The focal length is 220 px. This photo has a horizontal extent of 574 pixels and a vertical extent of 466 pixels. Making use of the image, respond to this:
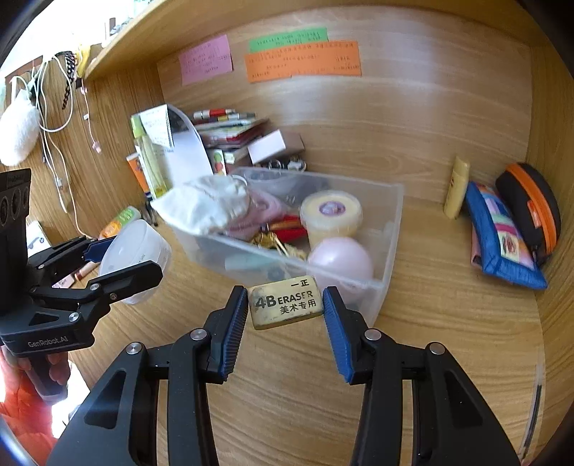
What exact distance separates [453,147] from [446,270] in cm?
20.8

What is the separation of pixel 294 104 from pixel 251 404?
16.87 inches

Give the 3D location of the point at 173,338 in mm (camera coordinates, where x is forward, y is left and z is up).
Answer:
(202, 121, -110)

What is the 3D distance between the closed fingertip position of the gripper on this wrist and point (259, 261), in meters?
0.070

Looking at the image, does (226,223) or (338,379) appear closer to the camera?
(338,379)

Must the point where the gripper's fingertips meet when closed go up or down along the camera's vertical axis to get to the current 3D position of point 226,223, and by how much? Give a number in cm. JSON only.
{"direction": "up", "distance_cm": 5.1}

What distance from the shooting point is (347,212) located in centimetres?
22.5

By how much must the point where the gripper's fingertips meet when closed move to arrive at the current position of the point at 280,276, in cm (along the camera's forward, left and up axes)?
(6.6, 0.4, 0.3)

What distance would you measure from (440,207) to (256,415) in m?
0.409

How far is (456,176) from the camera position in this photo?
25.2 centimetres

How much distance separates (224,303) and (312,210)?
14.2 centimetres

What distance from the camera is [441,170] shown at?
0.296m

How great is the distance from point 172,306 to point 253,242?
5.11 inches

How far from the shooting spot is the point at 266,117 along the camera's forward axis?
0.380 meters

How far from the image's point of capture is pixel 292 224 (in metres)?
0.278

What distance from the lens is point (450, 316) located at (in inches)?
6.93

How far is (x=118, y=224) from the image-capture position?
0.367 metres

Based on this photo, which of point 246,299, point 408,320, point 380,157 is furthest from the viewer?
point 380,157

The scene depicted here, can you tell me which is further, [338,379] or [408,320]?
[408,320]

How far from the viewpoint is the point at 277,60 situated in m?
0.295

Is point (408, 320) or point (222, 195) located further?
point (222, 195)

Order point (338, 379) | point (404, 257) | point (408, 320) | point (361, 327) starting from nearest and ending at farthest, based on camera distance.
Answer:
1. point (361, 327)
2. point (338, 379)
3. point (408, 320)
4. point (404, 257)

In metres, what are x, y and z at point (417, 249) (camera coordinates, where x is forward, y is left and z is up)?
(0.259, -0.179, -0.015)

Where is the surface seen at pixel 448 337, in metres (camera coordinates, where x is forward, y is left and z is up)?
(0.159, -0.165, -0.099)

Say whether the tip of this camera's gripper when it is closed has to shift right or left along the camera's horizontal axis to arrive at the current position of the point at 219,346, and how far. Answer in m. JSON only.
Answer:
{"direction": "left", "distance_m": 0.024}

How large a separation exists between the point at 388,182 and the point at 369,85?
6.89 inches

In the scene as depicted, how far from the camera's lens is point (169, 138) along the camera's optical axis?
0.273 m
